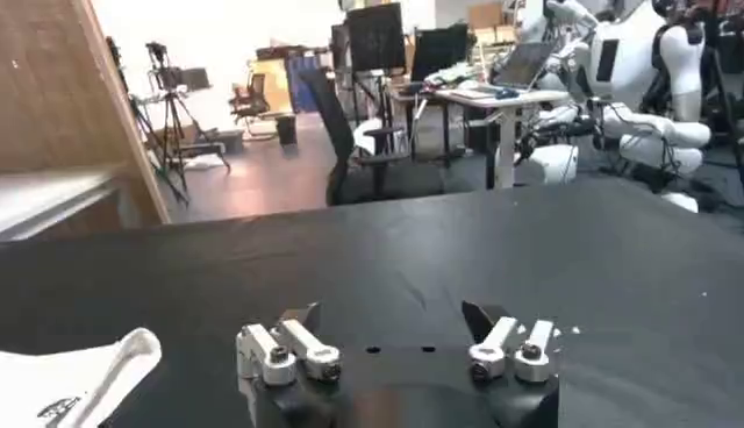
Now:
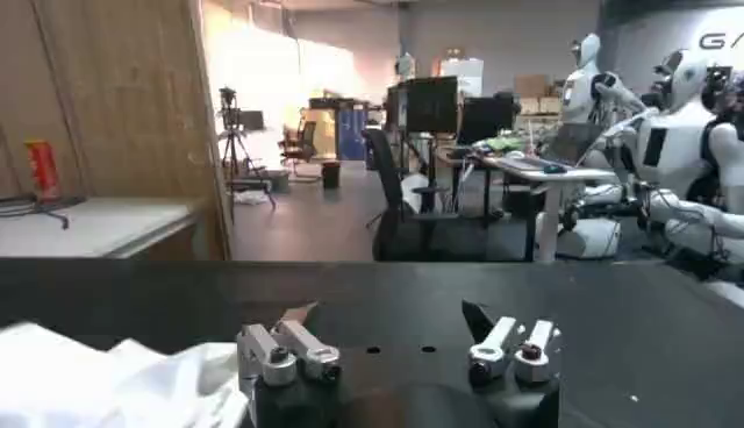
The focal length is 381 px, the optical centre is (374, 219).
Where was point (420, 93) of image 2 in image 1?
[362, 27]
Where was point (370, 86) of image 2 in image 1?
[320, 31]
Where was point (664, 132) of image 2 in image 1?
[616, 44]
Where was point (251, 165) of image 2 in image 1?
[200, 128]
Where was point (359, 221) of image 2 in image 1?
[320, 174]
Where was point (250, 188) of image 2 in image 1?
[202, 153]
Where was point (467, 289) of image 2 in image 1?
[398, 225]
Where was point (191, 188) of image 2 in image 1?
[109, 154]
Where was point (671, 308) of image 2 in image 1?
[619, 220]
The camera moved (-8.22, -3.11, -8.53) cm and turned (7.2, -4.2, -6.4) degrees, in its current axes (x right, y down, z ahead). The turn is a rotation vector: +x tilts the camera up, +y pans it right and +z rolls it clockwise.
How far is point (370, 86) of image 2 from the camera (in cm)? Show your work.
Match in image 1: (320, 31)
Lens distortion: small
Without the rotation = (320, 31) rotated by (-7.2, 4.2, 6.4) degrees = (368, 85)
Disparity in x = 368 - 370 = -2 px, too small to triangulate
Depth by eye ≈ 561.6 cm
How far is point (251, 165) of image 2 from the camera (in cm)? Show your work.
Match in image 1: (200, 128)
Lens distortion: small
Without the rotation = (200, 128) rotated by (-7.2, 4.2, 6.4) degrees = (244, 163)
Disparity in x = 244 - 251 = -7 px, too small to triangulate
Depth by eye ≈ 523.5 cm
